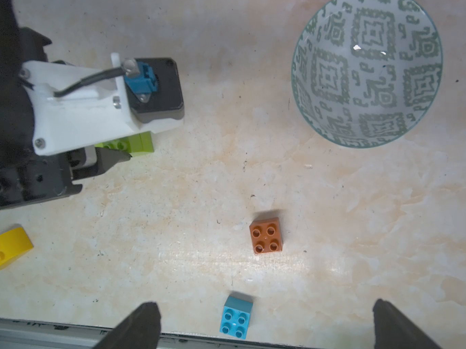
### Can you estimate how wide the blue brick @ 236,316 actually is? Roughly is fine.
3 cm or so.

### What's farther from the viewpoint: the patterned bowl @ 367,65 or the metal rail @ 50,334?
The metal rail is deeper.

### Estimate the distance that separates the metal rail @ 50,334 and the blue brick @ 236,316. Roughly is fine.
About 28 cm.

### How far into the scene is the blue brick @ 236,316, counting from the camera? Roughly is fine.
26 cm from the camera.

